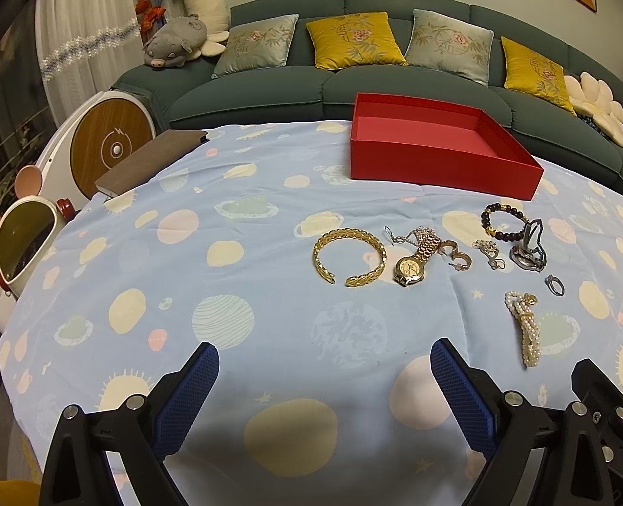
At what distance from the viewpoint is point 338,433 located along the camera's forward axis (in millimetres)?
127

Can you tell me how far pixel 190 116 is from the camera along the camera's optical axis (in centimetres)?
97.5

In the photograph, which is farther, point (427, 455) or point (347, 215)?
point (347, 215)

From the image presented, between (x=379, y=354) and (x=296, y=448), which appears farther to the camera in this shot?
(x=379, y=354)

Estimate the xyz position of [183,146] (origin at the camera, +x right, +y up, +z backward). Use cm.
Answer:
(-23.4, 19.5, -42.2)

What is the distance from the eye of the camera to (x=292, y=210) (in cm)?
26.9

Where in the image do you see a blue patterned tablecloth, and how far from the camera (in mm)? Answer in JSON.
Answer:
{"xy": [238, 291], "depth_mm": 204}

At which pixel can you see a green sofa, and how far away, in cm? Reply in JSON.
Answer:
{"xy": [368, 82], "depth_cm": 81.4}

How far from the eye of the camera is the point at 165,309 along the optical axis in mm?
197

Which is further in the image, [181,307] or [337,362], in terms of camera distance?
[181,307]

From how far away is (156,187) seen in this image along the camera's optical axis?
1.101 ft

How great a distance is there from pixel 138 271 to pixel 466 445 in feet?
1.011

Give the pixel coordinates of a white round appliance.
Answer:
(104,143)

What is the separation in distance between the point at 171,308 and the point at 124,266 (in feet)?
0.333

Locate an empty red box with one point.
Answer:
(437, 141)

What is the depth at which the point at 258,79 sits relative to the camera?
92.8cm

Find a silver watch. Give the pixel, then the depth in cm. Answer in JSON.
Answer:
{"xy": [530, 248], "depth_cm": 20.5}

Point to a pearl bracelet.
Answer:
[525,326]

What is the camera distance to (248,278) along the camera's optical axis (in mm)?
212

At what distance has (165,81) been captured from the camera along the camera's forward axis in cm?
94.2

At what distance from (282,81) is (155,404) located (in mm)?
1086

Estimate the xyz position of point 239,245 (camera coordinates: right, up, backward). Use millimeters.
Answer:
(-66, 7, -240)

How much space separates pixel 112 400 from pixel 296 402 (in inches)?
5.81
